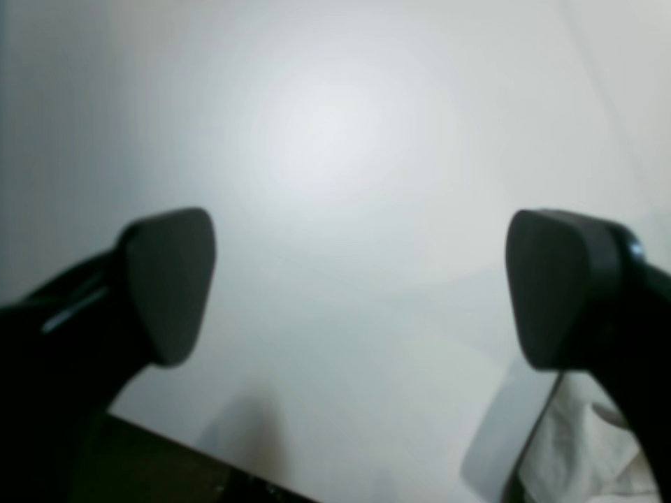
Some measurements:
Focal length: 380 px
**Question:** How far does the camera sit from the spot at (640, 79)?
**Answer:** The photo places the spot at (640, 79) at a depth of 373 millimeters.

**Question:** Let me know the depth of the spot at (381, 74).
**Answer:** The camera depth at the spot at (381, 74) is 264 millimeters.

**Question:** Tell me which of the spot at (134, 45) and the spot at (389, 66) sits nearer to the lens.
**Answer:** Of the spot at (134, 45) and the spot at (389, 66), the camera is closer to the spot at (134, 45).

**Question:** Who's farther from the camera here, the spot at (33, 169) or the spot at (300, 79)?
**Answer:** In this photo, of the spot at (33, 169) and the spot at (300, 79), the more distant one is the spot at (300, 79).

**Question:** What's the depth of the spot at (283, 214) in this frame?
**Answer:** From the lens, the spot at (283, 214) is about 229 millimeters away.

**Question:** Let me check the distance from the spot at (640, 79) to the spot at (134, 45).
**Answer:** The spot at (134, 45) lies at a distance from the spot at (640, 79) of about 462 millimeters.

